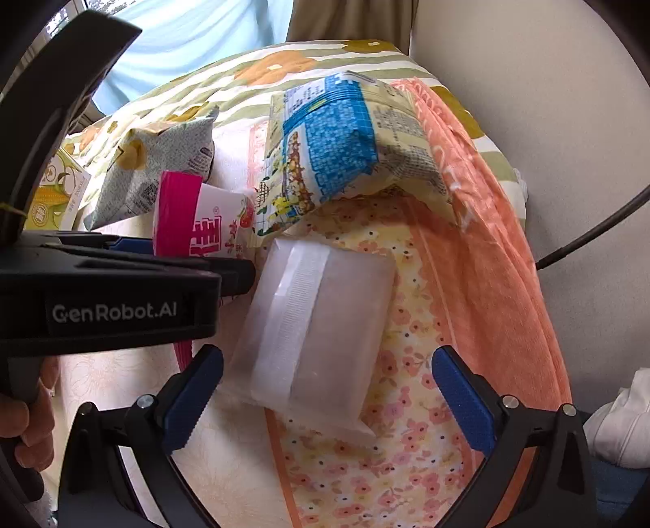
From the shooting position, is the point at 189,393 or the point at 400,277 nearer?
the point at 189,393

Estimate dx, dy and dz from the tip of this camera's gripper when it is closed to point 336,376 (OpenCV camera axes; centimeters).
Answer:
(0.4, 0.5, -3.2)

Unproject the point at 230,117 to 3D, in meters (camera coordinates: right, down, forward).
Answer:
(-0.222, -0.377, 0.471)

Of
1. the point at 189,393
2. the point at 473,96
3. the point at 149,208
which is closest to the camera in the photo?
the point at 189,393

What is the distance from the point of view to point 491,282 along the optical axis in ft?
0.32

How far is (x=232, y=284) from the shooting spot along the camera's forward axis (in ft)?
0.37

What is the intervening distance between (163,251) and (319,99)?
10.0 cm

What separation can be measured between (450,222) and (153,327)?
0.490 ft

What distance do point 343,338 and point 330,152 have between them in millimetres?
80

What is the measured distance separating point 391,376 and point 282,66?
0.85 meters

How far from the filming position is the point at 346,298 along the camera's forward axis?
0.11 meters

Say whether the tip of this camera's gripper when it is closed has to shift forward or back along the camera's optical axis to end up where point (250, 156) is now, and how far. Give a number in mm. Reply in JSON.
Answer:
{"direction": "forward", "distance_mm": 55}

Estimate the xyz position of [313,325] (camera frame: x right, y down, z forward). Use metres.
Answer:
(-0.005, 0.020, 0.102)

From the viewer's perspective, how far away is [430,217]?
0.488 ft

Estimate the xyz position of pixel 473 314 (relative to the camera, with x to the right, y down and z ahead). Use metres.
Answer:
(0.081, 0.021, 0.119)

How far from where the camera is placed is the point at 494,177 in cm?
10.4

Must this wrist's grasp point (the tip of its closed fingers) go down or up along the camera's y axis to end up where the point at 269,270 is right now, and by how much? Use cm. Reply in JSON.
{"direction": "up", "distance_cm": 3.9}

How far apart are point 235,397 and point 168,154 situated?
0.15 metres

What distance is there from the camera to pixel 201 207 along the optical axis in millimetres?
98

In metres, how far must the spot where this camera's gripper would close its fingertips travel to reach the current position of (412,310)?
0.05

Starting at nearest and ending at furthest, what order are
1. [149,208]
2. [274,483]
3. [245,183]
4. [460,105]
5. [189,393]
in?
1. [189,393]
2. [274,483]
3. [149,208]
4. [245,183]
5. [460,105]

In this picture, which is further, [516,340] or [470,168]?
[470,168]

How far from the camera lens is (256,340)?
4.10 inches

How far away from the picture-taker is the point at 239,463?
10.6 centimetres

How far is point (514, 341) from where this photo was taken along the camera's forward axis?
81 mm

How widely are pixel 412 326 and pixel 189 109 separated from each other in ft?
2.62

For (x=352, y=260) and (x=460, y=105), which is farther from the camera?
(x=460, y=105)
